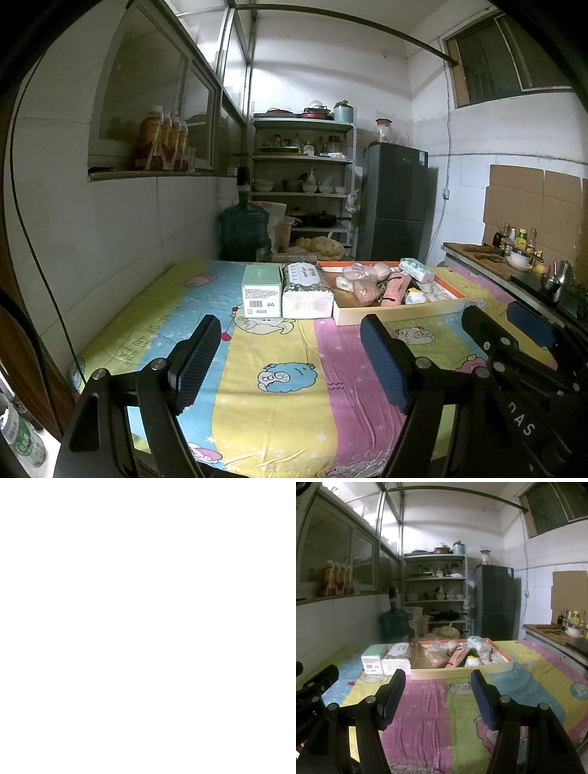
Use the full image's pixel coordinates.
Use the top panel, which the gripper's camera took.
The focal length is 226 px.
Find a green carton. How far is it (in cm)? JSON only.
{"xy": [262, 292], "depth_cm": 36.1}
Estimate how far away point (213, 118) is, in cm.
112.7
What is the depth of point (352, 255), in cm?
254.3
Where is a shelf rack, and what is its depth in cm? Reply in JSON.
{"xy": [301, 194], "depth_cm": 208.9}
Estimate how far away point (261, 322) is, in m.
0.36
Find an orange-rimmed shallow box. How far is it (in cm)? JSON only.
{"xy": [397, 312], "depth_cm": 35.6}
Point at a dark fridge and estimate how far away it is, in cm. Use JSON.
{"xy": [397, 202], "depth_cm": 196.0}
